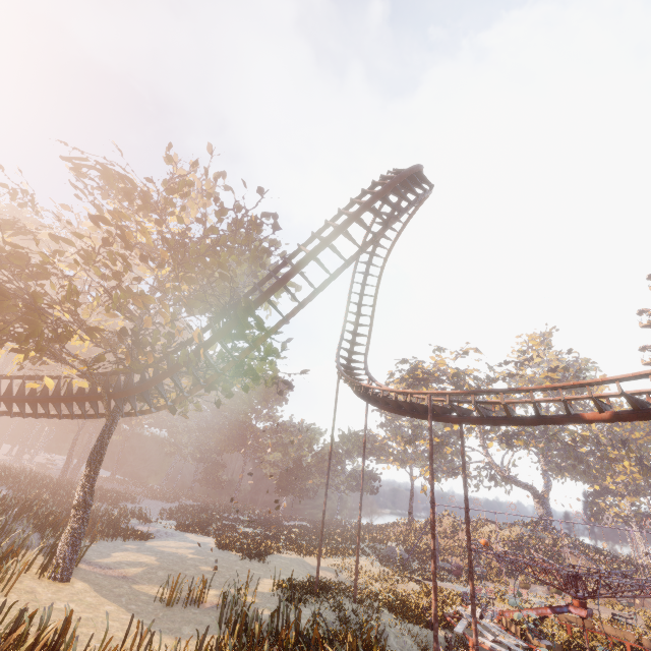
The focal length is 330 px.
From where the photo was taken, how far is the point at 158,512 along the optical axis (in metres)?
44.9

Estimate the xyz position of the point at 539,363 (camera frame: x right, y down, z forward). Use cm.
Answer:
(3957, 705, 6016)

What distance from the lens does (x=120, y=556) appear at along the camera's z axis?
1848cm

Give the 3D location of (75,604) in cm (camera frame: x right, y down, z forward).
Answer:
(-831, 930, 1084)

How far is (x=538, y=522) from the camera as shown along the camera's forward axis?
4522 centimetres

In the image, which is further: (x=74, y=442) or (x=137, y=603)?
(x=74, y=442)

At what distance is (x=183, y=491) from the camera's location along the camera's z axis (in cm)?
7638

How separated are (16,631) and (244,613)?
589 cm

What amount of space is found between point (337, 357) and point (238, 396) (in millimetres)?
50551

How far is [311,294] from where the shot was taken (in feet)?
46.6

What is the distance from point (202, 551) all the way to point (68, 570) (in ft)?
39.0

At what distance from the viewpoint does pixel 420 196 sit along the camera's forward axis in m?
16.2

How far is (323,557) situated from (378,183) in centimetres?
2838

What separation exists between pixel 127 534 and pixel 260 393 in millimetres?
44915

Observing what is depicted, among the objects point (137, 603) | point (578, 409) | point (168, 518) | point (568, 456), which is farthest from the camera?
point (578, 409)

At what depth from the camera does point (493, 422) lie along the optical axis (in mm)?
12156

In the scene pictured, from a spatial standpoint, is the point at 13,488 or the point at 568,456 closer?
the point at 13,488

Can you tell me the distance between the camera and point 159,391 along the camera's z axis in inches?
564

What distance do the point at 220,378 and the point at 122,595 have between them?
31.1 feet

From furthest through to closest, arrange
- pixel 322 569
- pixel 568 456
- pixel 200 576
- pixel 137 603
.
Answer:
pixel 568 456, pixel 322 569, pixel 200 576, pixel 137 603

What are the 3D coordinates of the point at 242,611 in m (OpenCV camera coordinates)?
(-2.80, 9.66, 10.98)

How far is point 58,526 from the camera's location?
62.5 feet
